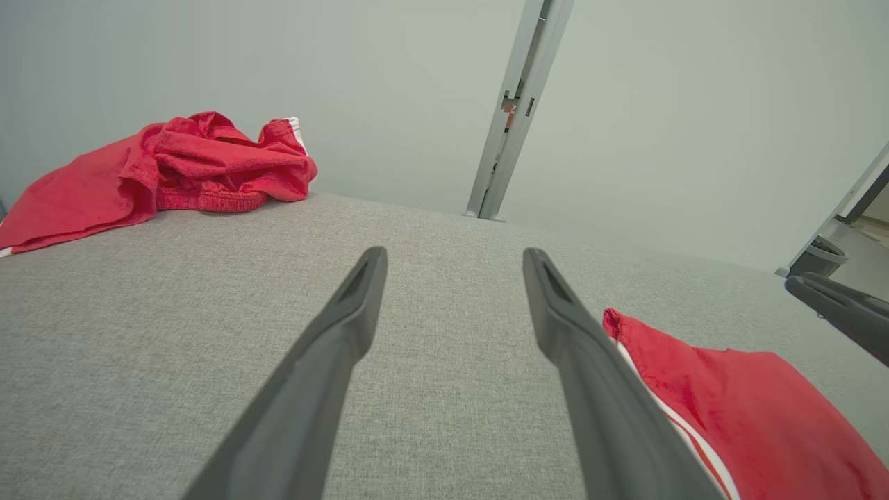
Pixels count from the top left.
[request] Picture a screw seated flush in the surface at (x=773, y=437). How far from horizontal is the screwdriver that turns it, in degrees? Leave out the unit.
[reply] 82
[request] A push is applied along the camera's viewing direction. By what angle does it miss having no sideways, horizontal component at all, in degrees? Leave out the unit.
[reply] 56
